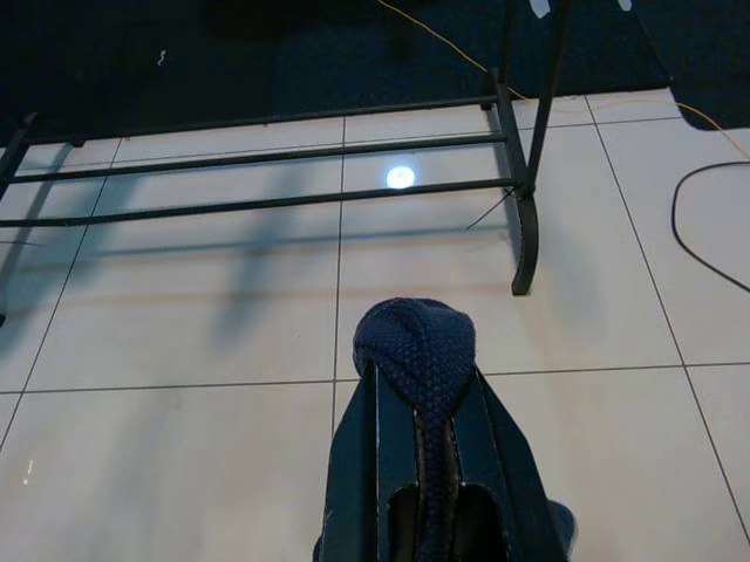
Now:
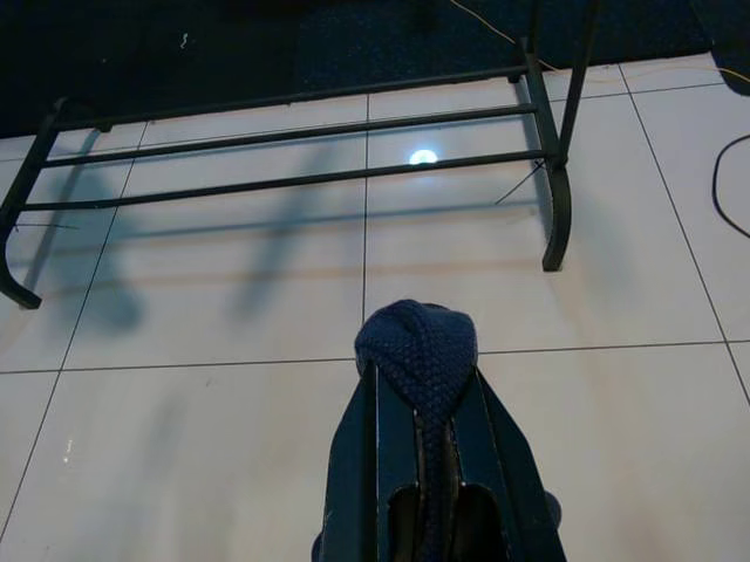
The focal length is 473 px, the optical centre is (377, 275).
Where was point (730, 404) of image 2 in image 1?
[687, 426]
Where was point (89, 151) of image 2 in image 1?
[60, 166]
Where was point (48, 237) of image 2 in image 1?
[13, 254]
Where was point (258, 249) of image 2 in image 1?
[233, 270]
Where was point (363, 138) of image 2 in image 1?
[339, 162]
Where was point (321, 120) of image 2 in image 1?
[298, 141]
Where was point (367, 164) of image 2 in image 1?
[342, 188]
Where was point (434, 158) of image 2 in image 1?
[407, 183]
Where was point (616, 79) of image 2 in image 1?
[581, 110]
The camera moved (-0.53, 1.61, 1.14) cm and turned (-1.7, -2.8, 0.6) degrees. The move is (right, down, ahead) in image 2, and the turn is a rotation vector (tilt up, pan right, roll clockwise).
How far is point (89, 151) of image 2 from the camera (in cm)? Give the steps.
In image 1: (60, 166)
Lens distortion: small
Corrected for the turn = (60, 166) rotated by (1.7, 2.8, -0.6) degrees = (89, 158)
Disparity in y = 158 − 151 = 7 px, too small to triangulate
Depth ≈ 115.2 cm
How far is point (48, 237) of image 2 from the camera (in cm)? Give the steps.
In image 1: (13, 254)
Lens distortion: small
Corrected for the turn = (13, 254) rotated by (1.7, 2.8, -0.6) degrees = (48, 244)
Disparity in y = 244 − 237 = 7 px, too small to triangulate
Depth ≈ 102.4 cm
